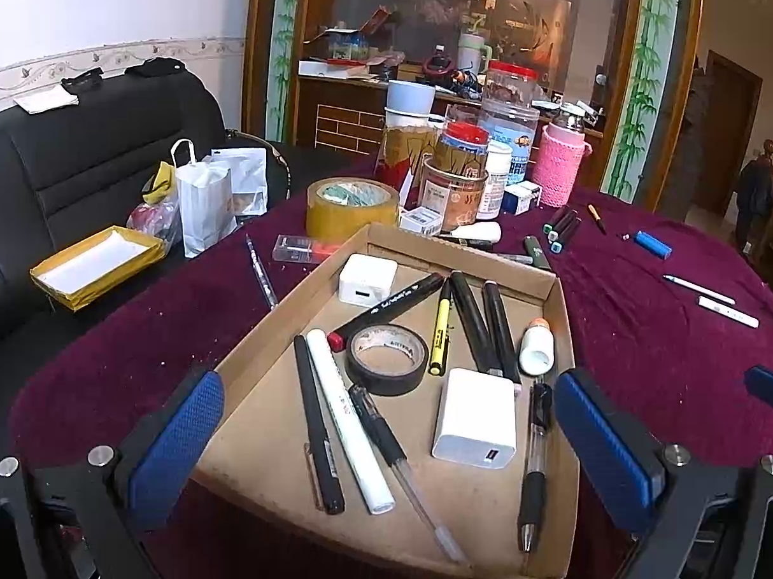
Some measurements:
Query: Scanning this image left to right, as in English, would you reach the cardboard tray seen at (562, 328) before or after the centre?
Result: After
Query: If the wrist turned the camera away from the cardboard tray seen at (562, 328), would it be turning left or right?
Result: Left
